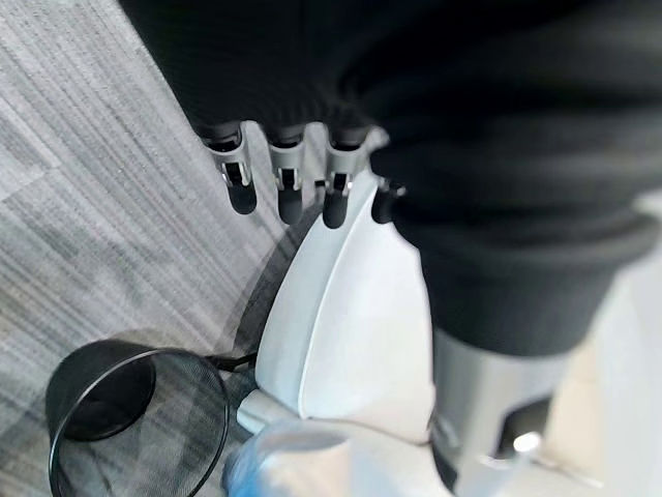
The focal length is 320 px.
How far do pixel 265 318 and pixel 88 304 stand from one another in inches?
13.66

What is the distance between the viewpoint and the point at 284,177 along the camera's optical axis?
0.539ft

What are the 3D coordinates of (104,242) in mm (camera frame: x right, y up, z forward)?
(-391, 41, 545)

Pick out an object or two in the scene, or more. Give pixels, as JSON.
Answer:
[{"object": "bin", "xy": [133, 414]}]

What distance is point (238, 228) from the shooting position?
72.4 centimetres

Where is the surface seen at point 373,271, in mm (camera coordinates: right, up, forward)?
(61, -7, 550)

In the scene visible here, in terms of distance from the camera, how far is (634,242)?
52mm

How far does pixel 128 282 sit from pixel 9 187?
206mm

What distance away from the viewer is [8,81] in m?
0.453

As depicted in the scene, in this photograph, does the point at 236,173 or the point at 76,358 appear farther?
the point at 76,358

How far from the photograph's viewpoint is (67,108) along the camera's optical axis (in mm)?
505

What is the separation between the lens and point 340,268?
1.887 feet

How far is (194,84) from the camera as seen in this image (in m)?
0.072

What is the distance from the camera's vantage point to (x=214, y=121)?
88 mm

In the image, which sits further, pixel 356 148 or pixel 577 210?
pixel 356 148

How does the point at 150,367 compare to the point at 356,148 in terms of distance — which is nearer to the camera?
the point at 356,148

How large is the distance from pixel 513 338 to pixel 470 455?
35 mm

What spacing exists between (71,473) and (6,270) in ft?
1.109
